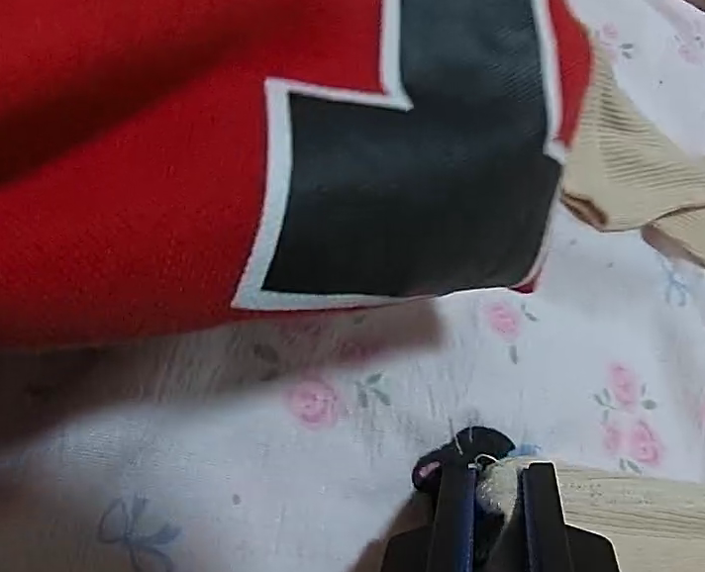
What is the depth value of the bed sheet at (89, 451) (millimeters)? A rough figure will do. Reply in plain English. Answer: Maybe 83 millimeters.
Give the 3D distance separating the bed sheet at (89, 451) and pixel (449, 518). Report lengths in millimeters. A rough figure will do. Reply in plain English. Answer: That's roughly 59 millimeters.
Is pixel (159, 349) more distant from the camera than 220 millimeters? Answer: No
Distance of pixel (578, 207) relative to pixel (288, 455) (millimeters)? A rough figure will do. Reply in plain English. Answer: Just about 104 millimeters.
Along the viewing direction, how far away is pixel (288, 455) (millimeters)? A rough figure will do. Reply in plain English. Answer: It's about 105 millimeters away.
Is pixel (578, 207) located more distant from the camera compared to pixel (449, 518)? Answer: Yes
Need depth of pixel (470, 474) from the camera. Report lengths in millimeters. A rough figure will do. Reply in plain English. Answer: It's 111 millimeters away.
